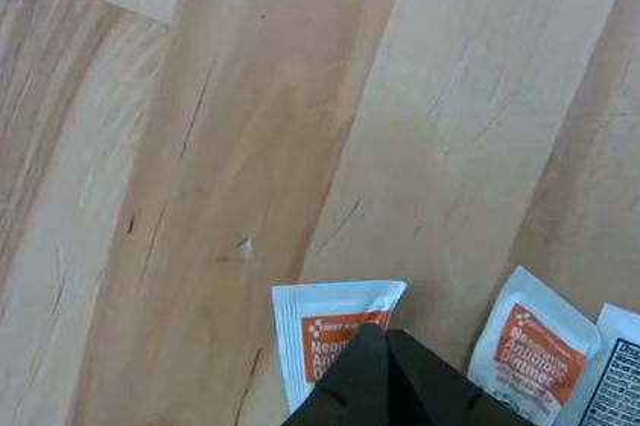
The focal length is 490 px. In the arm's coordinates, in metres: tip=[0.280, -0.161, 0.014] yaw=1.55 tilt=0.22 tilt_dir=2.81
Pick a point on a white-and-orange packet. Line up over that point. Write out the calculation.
White-and-orange packet: at (318, 320)
Going straight down, the gripper lands at: (384, 338)
Gap right in the image ≈ -0.016 m
Gap up in the image ≈ 0.005 m
Image right, in the arm's axes = (cos(yaw), sin(yaw)) = (cos(1.55), sin(1.55)) = (0.021, 1.000)
Image up, in the arm's axes = (-sin(yaw), cos(yaw)) = (-1.000, 0.021)
Move = gap right · image right + gap up · image up = -0.016 · (0.021, 1.000) + 0.005 · (-1.000, 0.021) = (-0.005, -0.016) m
New position = tip + move = (0.280, -0.161) + (-0.005, -0.016) = (0.275, -0.177) m
Distance to move = √((-0.005)² + (-0.016)²) = 0.017 m
Lined up to begin with (within 0.02 m)? 0.017 < 0.02, so yes
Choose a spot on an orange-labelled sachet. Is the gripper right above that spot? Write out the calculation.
Orange-labelled sachet: at (532, 350)
Going straight down, the gripper lands at: (384, 338)
Gap right in the image ≈ 0.033 m
Gap up in the image ≈ -0.001 m
Image right, in the arm's axes = (cos(yaw), sin(yaw)) = (cos(1.55), sin(1.55)) = (0.021, 1.000)
Image up, in the arm's axes = (-sin(yaw), cos(yaw)) = (-1.000, 0.021)
Move = gap right · image right + gap up · image up = 0.033 · (0.021, 1.000) + (-0.001) · (-1.000, 0.021) = (0.002, 0.033) m
New position = tip + move = (0.280, -0.161) + (0.002, 0.033) = (0.282, -0.128) m
Distance to move = √(0.002² + 0.033²) = 0.033 m
Lined up (within 0.02 m)? 0.033 ≥ 0.02, so no
